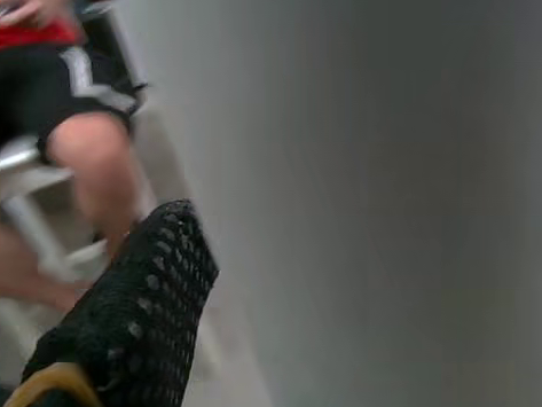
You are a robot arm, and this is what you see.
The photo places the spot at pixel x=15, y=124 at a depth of 91 centimeters.
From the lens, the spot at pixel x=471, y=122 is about 4 centimeters away.
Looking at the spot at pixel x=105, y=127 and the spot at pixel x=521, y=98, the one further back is the spot at pixel x=105, y=127.
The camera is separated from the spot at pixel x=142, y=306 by 6 centimeters.
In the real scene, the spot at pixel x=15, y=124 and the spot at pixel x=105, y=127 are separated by 22 centimeters, point to point.
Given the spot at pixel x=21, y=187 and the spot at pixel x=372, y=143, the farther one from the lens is the spot at pixel x=21, y=187.
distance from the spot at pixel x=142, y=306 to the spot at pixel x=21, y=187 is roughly 94 centimeters
